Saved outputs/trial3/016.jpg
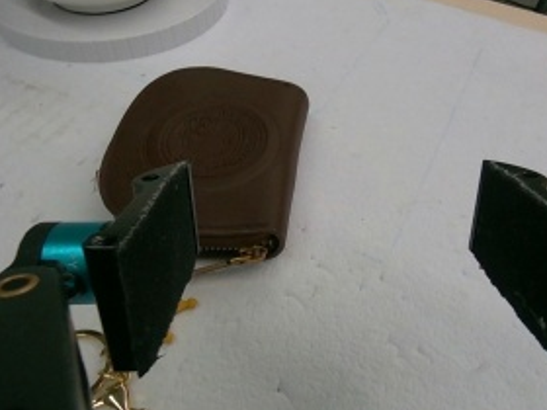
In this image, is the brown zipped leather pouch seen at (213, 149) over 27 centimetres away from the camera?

No

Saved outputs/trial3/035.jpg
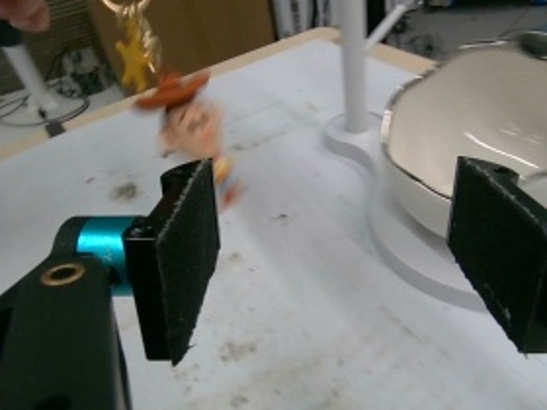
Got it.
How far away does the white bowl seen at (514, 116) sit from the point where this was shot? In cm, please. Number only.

26.6

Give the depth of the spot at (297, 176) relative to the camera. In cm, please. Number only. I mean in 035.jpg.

36.7

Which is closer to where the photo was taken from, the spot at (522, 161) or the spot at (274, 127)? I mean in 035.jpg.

spot at (522, 161)

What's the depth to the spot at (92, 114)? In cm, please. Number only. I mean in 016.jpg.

25.0

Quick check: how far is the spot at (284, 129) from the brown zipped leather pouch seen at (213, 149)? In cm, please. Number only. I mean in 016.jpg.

3.4

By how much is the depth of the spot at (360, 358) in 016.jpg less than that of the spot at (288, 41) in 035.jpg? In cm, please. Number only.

52.8

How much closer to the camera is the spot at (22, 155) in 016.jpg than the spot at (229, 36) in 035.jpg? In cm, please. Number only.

179.0

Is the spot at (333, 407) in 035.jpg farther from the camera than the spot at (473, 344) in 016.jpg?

Yes

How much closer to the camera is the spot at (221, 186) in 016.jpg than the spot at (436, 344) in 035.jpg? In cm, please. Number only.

4.6

